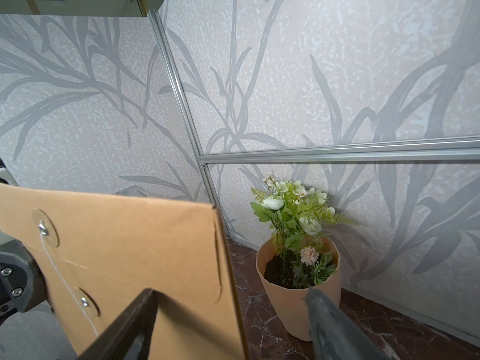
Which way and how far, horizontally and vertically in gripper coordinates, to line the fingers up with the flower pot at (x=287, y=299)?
Right: 121 millimetres and down: 317 millimetres.
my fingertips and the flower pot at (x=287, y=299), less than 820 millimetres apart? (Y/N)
Y.
